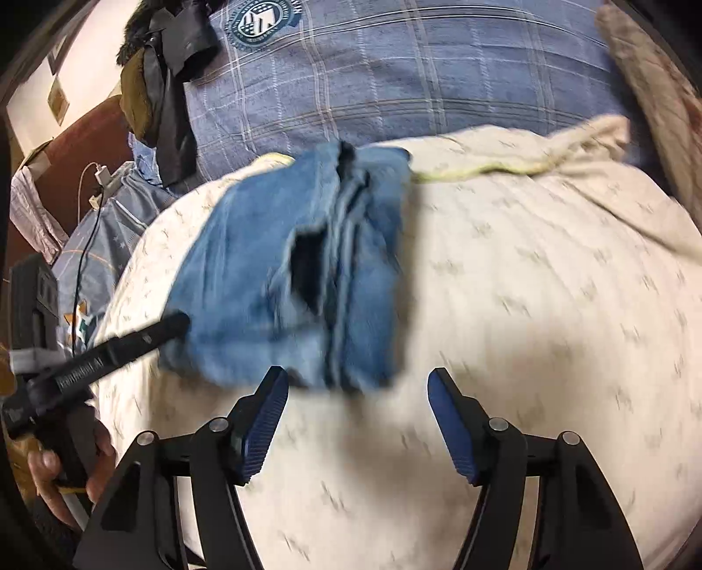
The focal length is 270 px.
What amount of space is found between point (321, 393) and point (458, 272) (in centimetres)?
12.7

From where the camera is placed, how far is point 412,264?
0.666 ft

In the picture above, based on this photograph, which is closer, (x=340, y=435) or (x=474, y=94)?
(x=340, y=435)

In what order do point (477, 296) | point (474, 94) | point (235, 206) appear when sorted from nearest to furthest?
point (477, 296), point (235, 206), point (474, 94)

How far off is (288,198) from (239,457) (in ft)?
0.58

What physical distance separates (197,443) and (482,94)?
414 millimetres

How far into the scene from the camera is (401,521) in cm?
10.8

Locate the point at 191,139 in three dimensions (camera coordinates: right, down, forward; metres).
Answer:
(-0.332, -0.322, 0.399)

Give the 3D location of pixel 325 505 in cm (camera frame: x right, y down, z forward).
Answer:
(-1.8, 12.0, 12.3)

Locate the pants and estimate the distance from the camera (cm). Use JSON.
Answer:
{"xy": [290, 281], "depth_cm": 11.1}

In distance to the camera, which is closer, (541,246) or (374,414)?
(374,414)

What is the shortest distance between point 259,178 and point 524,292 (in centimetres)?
24.3

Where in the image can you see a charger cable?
[98, 210]

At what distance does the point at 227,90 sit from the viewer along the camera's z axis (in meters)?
0.33

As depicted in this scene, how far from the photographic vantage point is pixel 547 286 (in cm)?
15.8

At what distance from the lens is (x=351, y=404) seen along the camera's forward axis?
155mm

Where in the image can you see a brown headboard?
(75, 154)

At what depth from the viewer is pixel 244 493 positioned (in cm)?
13.6

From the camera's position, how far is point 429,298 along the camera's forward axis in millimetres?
181

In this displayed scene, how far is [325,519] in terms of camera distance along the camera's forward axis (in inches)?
4.64
